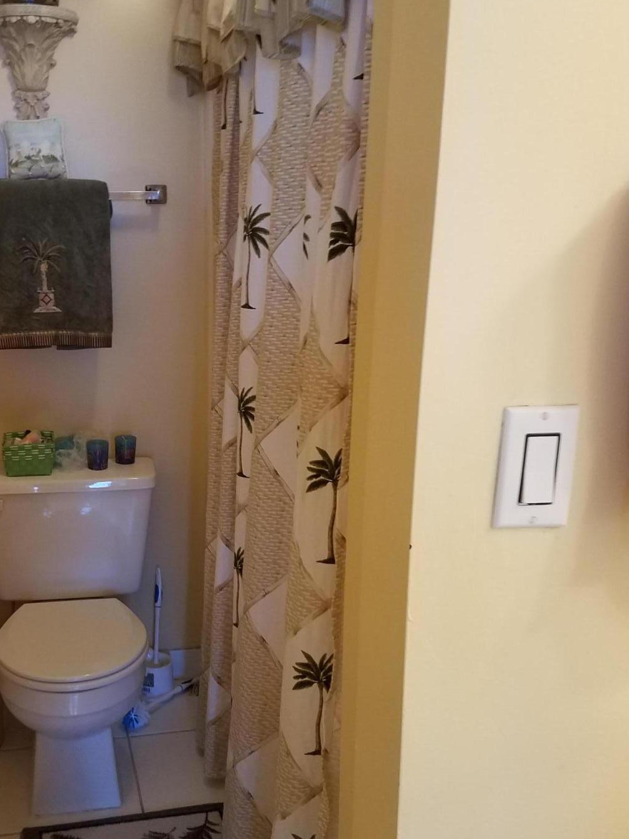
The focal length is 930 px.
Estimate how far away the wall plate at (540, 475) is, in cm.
84.4
